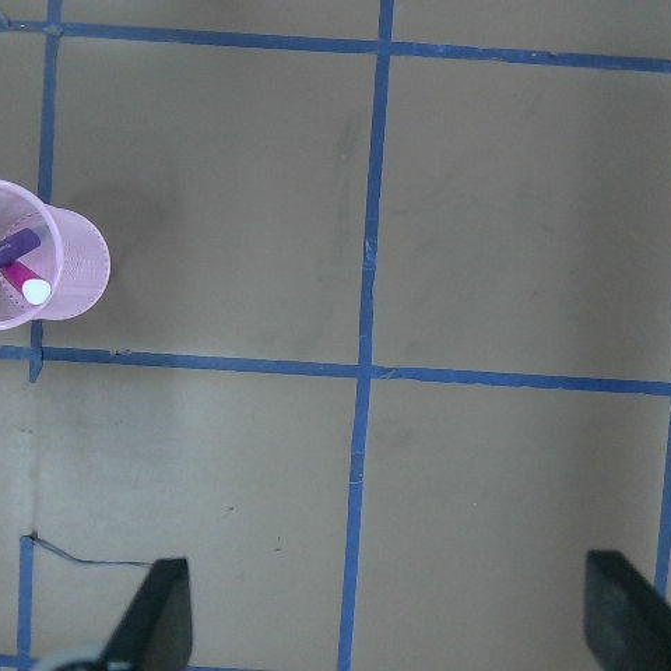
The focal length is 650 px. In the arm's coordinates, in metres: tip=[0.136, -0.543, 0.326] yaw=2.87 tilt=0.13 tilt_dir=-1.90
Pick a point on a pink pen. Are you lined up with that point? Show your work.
Pink pen: pixel (17, 273)
Where the gripper would land: (351, 420)
Gap right in the image: about -0.209 m
Gap up in the image: about 0.107 m
Image right, in the arm's axes = (cos(yaw), sin(yaw)) = (cos(2.87), sin(2.87)) = (-0.963, 0.268)
Image up, in the arm's axes = (-sin(yaw), cos(yaw)) = (-0.268, -0.963)
Move = gap right * image right + gap up * image up = -0.209 * (-0.963, 0.268) + 0.107 * (-0.268, -0.963) = (0.173, -0.159) m
Goal = tip + move = (0.136, -0.543) + (0.173, -0.159) = (0.309, -0.702) m
Length of the move = sqrt(0.173^2 + (-0.159)^2) = 0.235 m
Lined up (within 0.02 m)? 0.235 >= 0.02, so no
